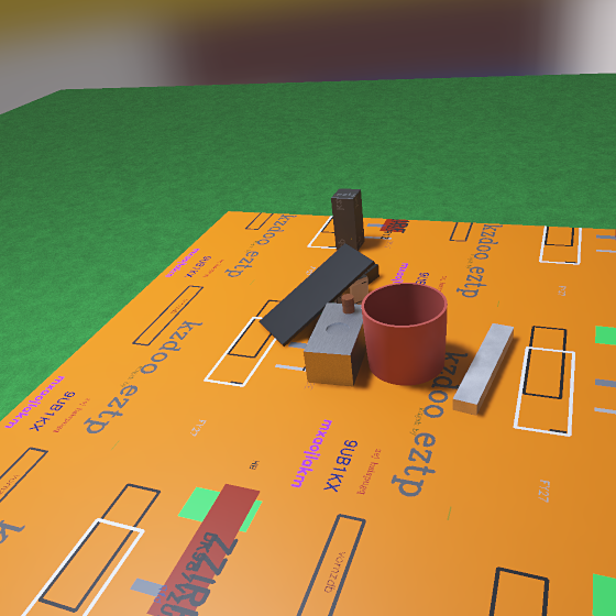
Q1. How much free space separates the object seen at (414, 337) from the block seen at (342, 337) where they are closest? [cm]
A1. 0.6 centimeters

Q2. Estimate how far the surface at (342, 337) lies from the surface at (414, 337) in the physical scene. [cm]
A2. 10.0 centimeters

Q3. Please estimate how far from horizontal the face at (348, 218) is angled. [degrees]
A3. 90°

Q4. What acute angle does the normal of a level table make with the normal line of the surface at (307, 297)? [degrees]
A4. 25°

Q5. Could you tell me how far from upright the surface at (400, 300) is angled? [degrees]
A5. 2°

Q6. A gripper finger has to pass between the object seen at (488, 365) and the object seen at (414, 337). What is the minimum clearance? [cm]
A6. 3.4 centimeters

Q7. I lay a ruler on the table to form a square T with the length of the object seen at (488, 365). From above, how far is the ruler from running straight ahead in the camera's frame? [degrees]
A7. 61°

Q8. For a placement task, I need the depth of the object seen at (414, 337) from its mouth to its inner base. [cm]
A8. 8.2 centimeters

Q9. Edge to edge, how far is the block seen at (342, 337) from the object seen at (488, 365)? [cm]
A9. 12.6 centimeters

